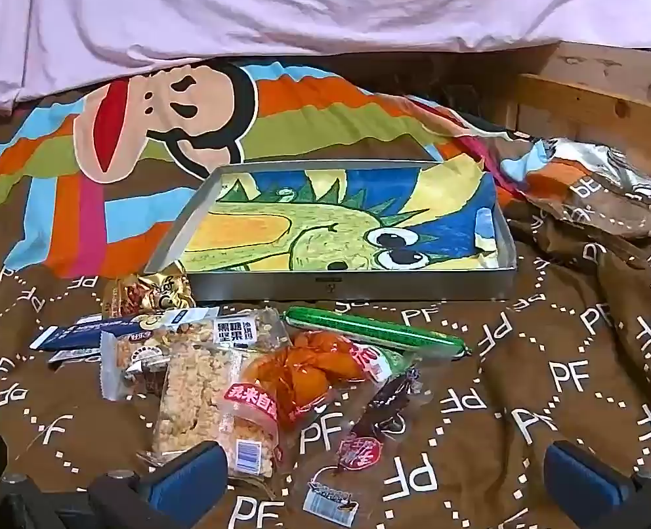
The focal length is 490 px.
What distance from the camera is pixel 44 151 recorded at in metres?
0.64

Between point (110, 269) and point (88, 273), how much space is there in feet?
0.09

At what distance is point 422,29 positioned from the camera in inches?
29.29

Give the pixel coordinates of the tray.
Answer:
(341, 287)

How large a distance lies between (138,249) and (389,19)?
539 mm

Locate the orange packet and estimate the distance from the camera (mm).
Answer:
[302,377], 311 mm

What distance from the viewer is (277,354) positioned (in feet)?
1.11

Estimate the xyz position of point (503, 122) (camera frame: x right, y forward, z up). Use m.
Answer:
(0.322, 0.850, 0.274)

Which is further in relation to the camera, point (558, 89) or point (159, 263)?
point (558, 89)

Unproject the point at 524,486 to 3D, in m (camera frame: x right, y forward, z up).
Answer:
(0.108, 0.234, -0.121)

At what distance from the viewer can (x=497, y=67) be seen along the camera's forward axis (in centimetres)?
85.7

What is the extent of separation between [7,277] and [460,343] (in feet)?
1.53

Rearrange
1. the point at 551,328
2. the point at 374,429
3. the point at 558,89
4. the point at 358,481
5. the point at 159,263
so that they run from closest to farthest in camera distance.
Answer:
the point at 358,481, the point at 374,429, the point at 551,328, the point at 159,263, the point at 558,89

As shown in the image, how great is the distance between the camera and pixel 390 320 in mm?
398

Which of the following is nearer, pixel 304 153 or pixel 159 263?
pixel 159 263

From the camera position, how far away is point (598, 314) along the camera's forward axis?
347 mm

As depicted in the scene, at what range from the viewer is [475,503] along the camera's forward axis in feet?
0.79

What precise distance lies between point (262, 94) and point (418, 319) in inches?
19.82

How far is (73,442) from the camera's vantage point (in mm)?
265
